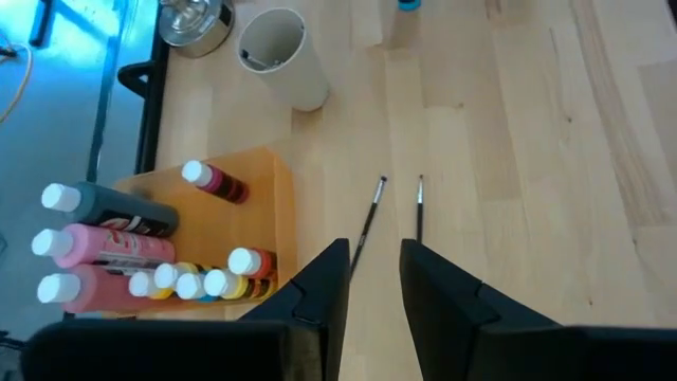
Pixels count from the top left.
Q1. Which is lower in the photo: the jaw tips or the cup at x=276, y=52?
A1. the jaw tips

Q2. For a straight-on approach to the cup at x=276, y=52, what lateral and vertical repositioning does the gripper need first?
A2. left by 9.4 cm / up by 7.6 cm

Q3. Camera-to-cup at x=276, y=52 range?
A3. 43.0 cm

